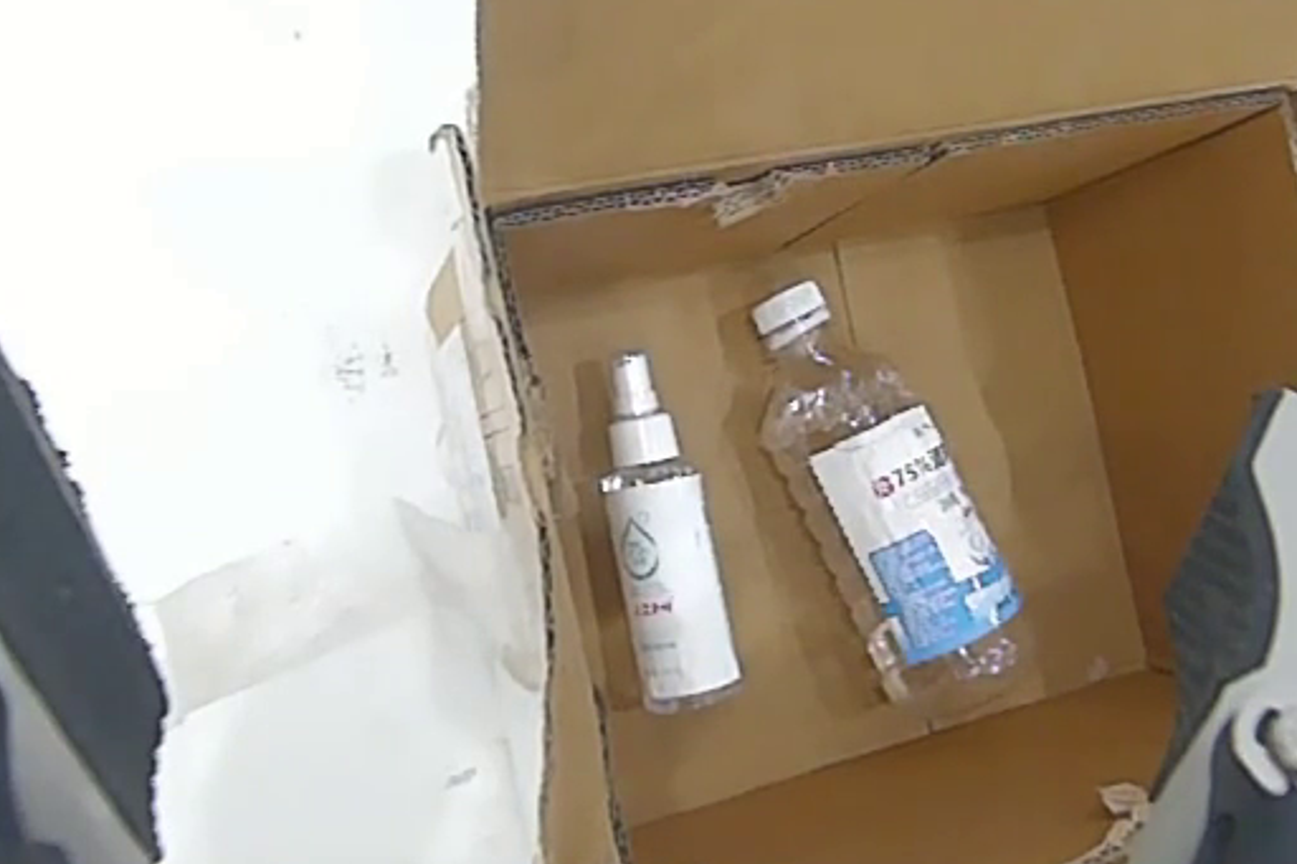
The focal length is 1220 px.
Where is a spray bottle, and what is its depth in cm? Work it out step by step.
Position in the image: (662, 568)
Edges: (625, 353), (696, 706)
Size in the image = √((696 − 625)² + (706 − 353)²) = 360 px
Real size ≈ 14.0 cm
Distance from the camera = focal length × real size / size in the image = 1220 × 14.0 / 360 = 47.4 cm
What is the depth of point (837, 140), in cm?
37.0
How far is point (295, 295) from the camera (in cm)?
48.6
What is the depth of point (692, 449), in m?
0.514
